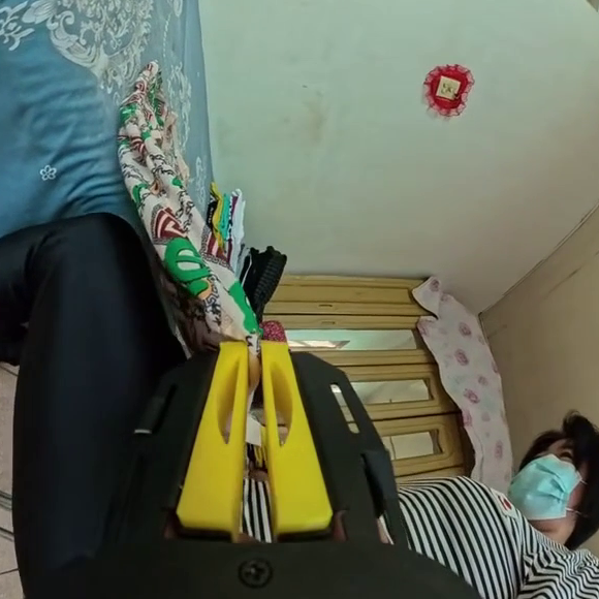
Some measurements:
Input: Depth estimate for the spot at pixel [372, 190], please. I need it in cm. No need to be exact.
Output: 193 cm
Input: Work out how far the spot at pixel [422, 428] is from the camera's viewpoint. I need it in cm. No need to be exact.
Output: 204 cm
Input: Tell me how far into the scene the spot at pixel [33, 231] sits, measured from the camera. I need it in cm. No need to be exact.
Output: 33 cm
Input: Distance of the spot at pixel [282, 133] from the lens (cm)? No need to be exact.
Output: 155 cm
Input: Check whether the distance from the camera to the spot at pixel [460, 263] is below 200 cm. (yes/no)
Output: no
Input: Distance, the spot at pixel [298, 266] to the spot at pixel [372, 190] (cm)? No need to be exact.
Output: 95 cm
